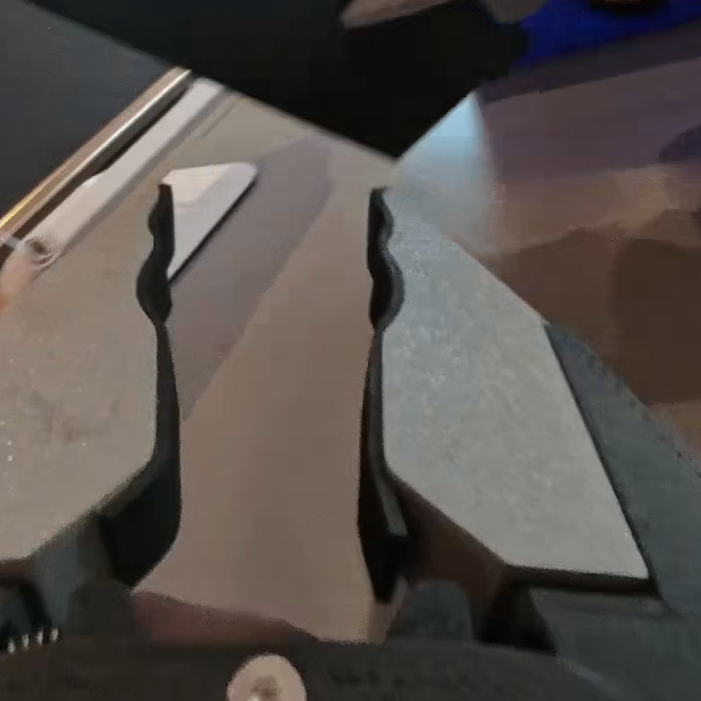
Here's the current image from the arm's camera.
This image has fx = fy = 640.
Range to the surface at (636, 490)? A rough figure will do. Reply in plain English.
The surface at (636, 490) is at a depth of 8 centimetres.
Range to the surface at (196, 576)? A rough figure will do. Reply in plain English.
The surface at (196, 576) is at a depth of 23 centimetres.
Range to the surface at (570, 192)? A rough figure will do. Reply in plain English.
The surface at (570, 192) is at a depth of 30 centimetres.
Range to the surface at (62, 616)? A rough figure will do. Reply in plain English.
The surface at (62, 616) is at a depth of 7 centimetres.
Range to the surface at (238, 120)? A rough figure will do. Reply in plain English.
The surface at (238, 120) is at a depth of 52 centimetres.
